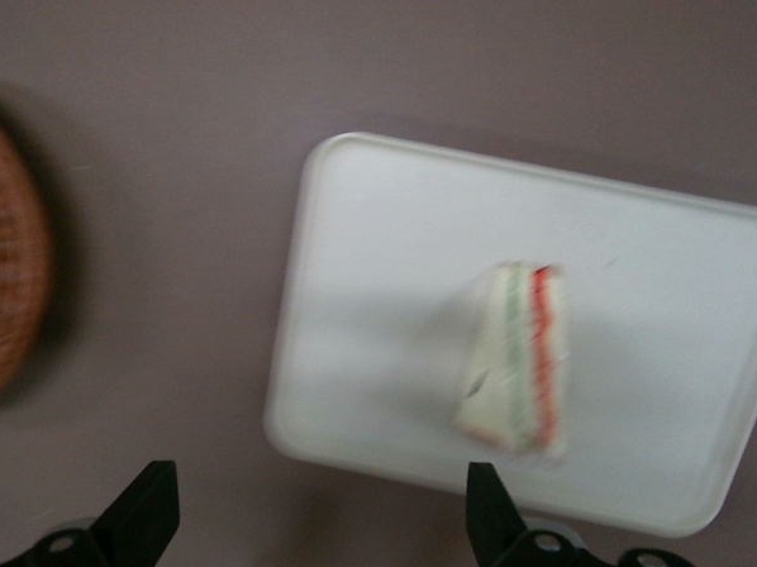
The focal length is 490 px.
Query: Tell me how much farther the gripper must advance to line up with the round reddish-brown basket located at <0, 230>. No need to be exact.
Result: 25 cm
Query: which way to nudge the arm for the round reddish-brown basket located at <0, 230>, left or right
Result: left
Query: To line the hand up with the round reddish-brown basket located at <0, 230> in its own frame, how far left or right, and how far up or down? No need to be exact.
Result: left: 28 cm and up: 8 cm
